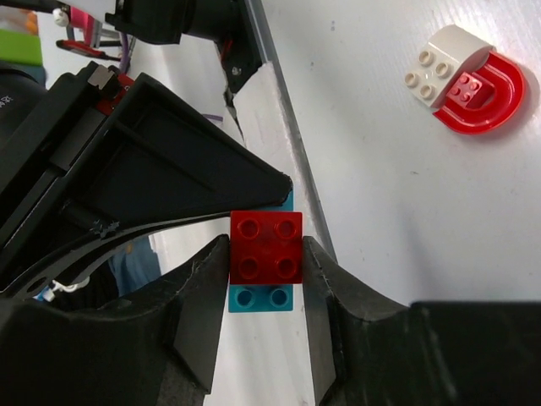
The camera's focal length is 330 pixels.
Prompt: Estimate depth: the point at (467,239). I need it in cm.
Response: 23.0cm

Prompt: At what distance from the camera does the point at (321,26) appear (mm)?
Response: 326mm

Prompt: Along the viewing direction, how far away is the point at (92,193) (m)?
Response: 0.136m

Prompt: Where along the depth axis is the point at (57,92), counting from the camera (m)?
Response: 0.127m

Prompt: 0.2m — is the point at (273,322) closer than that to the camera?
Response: no

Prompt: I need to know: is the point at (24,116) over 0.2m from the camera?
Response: no

